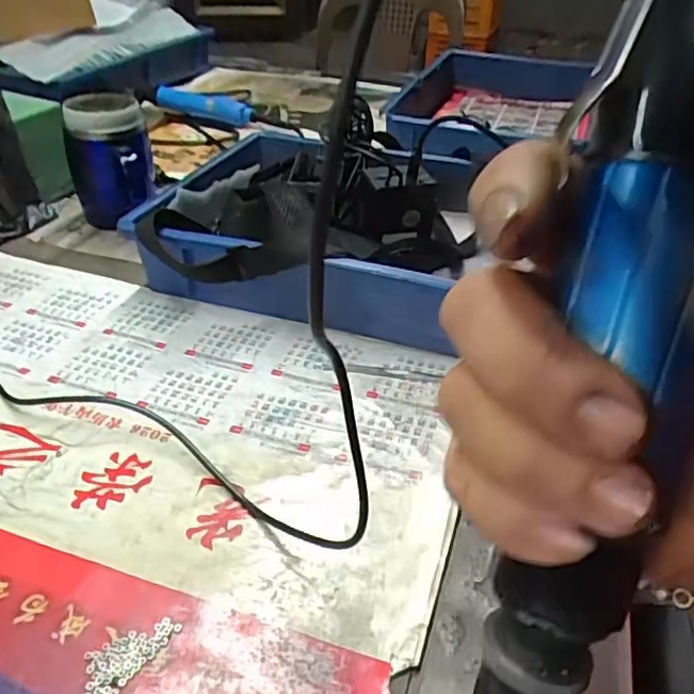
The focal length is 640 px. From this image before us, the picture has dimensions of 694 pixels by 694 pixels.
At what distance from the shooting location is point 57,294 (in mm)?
599

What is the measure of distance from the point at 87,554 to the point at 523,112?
1.011 m

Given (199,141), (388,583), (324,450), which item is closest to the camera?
(388,583)

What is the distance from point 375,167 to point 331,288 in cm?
16.7

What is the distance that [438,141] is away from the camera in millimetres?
704

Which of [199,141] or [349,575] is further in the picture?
[199,141]

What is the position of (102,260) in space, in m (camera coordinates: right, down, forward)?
(-0.250, -0.088, 0.655)

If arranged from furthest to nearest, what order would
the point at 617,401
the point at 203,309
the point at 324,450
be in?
the point at 203,309
the point at 324,450
the point at 617,401

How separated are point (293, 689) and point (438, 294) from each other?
0.293 metres

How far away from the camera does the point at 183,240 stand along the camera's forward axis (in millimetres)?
551

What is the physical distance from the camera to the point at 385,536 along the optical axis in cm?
39.6

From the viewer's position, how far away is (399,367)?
52.8cm

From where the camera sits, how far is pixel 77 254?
0.659 metres

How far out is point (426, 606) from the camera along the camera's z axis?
1.167 feet

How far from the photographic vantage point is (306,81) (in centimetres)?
117.6

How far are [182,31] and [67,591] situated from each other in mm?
1034

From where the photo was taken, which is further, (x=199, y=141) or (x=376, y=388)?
(x=199, y=141)

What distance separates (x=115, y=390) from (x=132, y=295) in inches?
5.15

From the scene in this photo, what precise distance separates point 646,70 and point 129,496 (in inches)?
15.17

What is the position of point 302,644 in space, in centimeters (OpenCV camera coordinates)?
(-2.4, 15.7, 33.8)

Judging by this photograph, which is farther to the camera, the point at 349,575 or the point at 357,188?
the point at 357,188

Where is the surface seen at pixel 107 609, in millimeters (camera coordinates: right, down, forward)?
(-133, 145, 354)

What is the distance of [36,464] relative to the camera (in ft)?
1.433
